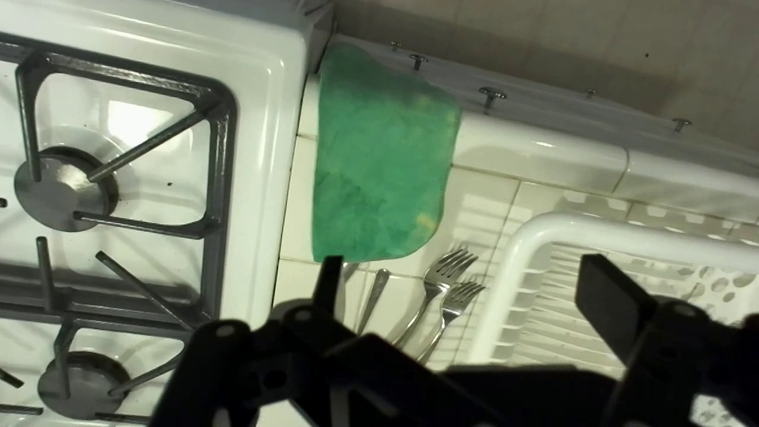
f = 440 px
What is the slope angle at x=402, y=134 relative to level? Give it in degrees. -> 2
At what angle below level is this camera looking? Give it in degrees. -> 65
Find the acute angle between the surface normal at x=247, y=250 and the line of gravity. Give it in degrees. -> 6
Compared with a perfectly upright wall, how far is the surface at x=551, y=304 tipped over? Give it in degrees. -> 84
